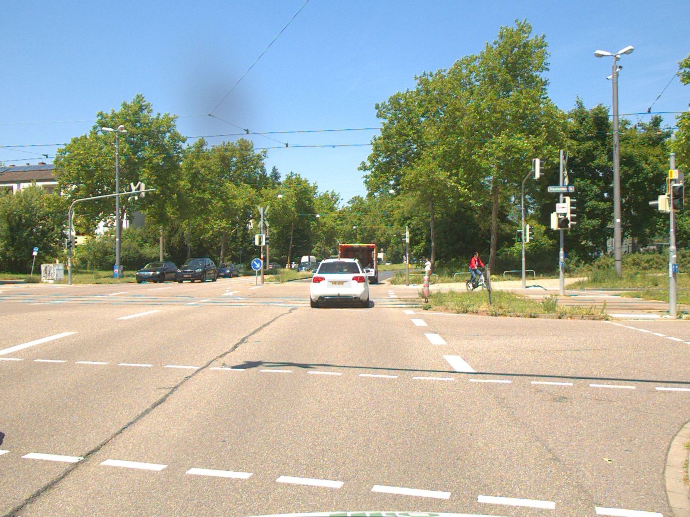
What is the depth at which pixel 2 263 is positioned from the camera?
73634 mm

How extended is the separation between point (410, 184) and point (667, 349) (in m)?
34.9

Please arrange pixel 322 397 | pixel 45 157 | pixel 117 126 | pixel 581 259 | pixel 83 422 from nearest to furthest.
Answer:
pixel 83 422
pixel 322 397
pixel 45 157
pixel 581 259
pixel 117 126

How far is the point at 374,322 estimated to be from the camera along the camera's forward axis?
50.8ft

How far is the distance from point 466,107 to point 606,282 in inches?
535

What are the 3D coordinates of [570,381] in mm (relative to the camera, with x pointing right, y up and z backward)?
(2683, -1395, -8279)

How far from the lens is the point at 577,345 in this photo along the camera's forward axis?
448 inches

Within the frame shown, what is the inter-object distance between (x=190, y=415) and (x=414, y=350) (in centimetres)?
495

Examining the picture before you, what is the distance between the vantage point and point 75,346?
11726 mm

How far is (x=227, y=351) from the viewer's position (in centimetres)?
1089

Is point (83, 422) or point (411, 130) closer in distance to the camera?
point (83, 422)

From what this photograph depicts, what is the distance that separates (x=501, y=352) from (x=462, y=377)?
2.39 metres

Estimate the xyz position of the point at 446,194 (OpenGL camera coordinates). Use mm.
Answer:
(7716, 4678, -53056)

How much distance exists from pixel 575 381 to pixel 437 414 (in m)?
2.46

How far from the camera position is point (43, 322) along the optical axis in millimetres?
15907

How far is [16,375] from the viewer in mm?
8823

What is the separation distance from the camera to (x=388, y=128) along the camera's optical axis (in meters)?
50.6

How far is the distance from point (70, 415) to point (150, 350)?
447 cm

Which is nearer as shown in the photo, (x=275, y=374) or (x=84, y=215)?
(x=275, y=374)

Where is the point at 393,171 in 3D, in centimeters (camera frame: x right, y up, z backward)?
(358, 609, -5115)

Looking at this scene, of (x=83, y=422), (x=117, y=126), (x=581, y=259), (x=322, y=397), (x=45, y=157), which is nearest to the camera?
(x=83, y=422)

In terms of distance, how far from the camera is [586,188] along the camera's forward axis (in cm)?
4558
